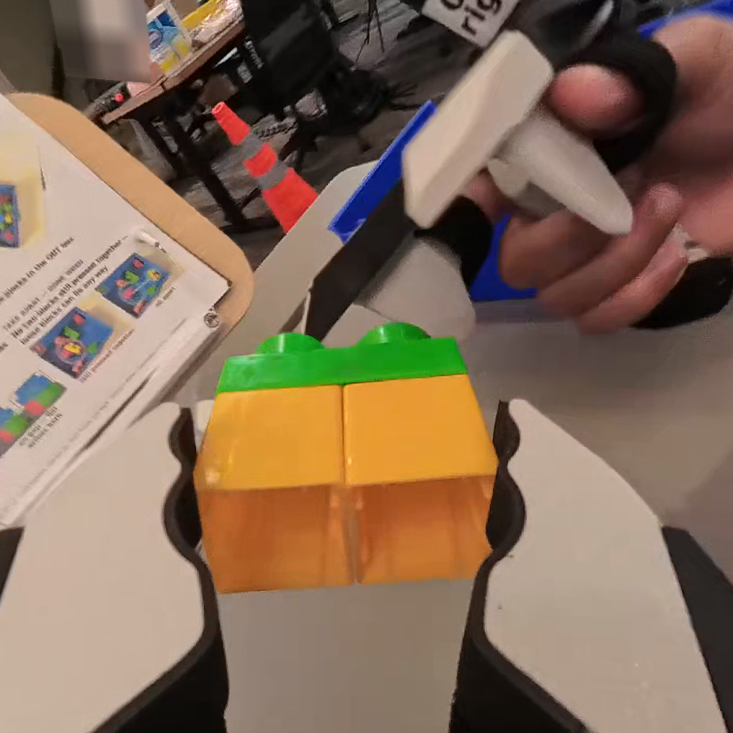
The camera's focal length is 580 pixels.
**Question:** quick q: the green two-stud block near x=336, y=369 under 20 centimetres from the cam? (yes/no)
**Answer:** Yes.

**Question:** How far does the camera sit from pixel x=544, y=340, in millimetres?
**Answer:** 453 millimetres.

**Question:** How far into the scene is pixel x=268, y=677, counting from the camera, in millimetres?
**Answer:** 344 millimetres.

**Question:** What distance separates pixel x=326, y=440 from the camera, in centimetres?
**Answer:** 11.8 centimetres.

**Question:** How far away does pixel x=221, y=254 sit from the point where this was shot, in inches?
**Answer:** 19.0 inches.

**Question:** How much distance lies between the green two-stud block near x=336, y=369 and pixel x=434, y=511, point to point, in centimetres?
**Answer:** 4.0 centimetres.

